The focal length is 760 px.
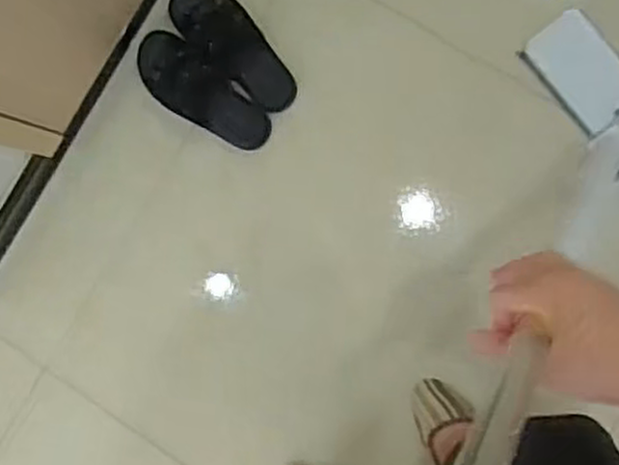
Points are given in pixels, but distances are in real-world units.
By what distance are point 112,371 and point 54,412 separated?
0.115 meters

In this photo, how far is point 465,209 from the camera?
115.4 centimetres

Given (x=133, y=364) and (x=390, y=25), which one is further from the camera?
(x=133, y=364)

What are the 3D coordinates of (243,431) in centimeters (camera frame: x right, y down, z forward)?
(-10.7, 32.0, 122.9)

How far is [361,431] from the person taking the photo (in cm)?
116.3

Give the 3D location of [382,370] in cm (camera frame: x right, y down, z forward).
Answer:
(11.0, 21.0, 116.7)

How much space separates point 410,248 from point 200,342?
1.261ft

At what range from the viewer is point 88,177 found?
1.248 meters

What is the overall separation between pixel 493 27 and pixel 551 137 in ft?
0.780

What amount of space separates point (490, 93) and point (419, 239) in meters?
0.242

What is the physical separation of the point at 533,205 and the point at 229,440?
60.0 centimetres

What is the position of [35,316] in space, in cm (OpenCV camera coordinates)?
(-45.6, 14.0, 124.8)

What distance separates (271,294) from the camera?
124.3 centimetres

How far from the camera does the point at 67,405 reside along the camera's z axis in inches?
49.59

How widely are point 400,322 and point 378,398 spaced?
119mm

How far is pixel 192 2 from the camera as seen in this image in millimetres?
1160

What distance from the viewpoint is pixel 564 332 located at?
45.2cm

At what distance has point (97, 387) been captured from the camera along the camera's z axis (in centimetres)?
126.7

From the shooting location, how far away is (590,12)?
3.890 feet
